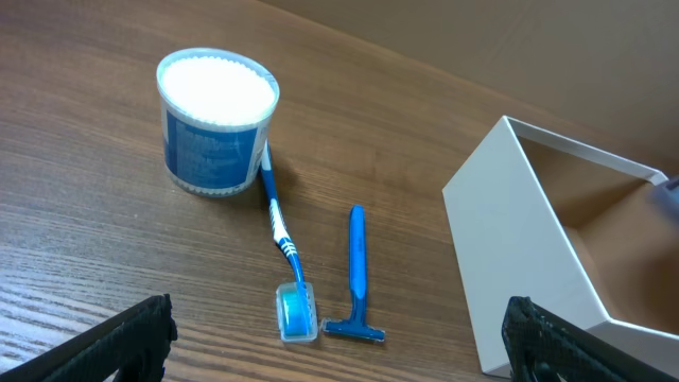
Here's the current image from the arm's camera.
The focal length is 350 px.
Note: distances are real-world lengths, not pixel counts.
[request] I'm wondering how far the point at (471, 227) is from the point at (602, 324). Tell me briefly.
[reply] About 134 mm apart.
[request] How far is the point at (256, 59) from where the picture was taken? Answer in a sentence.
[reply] The point at (256, 59) sits about 420 mm away.
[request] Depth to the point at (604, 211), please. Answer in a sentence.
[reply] It's about 378 mm away.
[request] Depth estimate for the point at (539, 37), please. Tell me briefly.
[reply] Roughly 548 mm.
